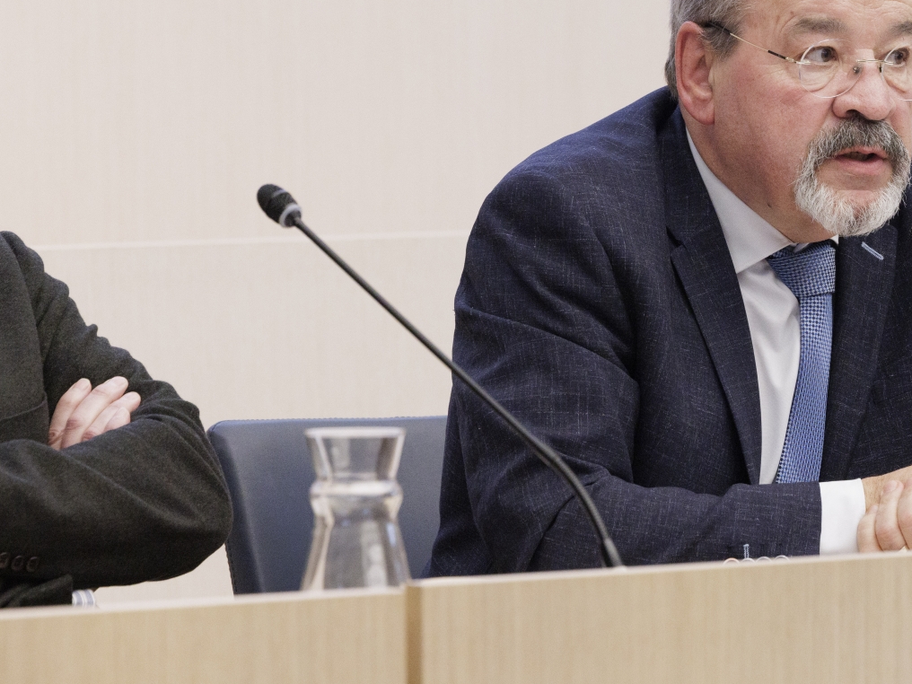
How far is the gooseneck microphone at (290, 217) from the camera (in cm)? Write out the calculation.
Edge pixels: (261, 185), (621, 557)
Physical size parallel to the image plane ≈ 33.0 cm
Size in pixels = √((621 − 261)² + (557 − 185)²) = 518 px
Focal length ≈ 7860 px
Distance from the camera = focal length × physical size ÷ size in pixels = 7860 × 33.0 ÷ 518 = 500.7 cm
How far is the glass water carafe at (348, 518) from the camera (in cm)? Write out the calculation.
Edge pixels: (354, 426), (354, 588)
Physical size parallel to the image plane ≈ 10.0 cm
Size in pixels = 588 − 426 = 162 px
Distance from the camera = focal length × physical size ÷ size in pixels = 7860 × 10.0 ÷ 162 = 485.2 cm
